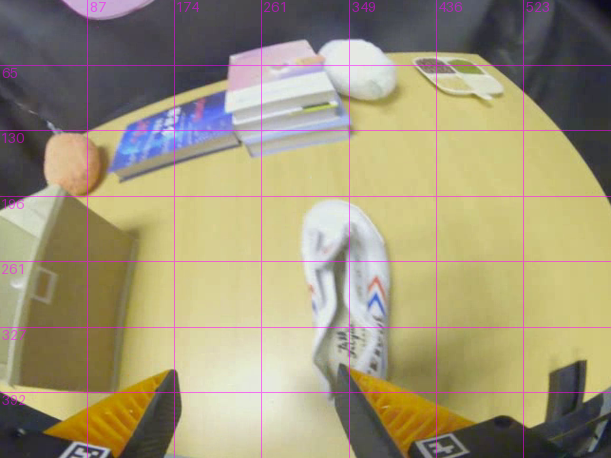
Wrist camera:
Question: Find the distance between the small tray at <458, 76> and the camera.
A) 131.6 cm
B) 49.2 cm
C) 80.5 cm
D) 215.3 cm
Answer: B

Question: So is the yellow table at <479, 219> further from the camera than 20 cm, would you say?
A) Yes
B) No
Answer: A

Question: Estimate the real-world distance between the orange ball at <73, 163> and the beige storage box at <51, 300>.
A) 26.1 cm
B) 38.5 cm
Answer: B

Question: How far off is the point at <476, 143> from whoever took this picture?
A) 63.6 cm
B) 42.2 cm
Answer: B

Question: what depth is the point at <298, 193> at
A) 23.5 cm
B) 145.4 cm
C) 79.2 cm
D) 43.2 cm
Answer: D

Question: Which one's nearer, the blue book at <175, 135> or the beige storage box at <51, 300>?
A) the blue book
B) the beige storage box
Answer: B

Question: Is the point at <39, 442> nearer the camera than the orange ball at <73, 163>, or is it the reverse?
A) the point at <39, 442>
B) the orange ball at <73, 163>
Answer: A

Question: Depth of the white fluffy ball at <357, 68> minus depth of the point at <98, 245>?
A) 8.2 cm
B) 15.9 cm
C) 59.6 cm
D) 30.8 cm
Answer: A

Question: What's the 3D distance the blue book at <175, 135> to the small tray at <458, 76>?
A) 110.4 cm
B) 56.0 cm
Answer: B

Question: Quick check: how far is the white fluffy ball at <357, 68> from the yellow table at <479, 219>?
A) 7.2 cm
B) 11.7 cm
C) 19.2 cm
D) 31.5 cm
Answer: D

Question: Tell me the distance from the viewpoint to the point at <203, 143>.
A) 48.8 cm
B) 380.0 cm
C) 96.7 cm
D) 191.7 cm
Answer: A

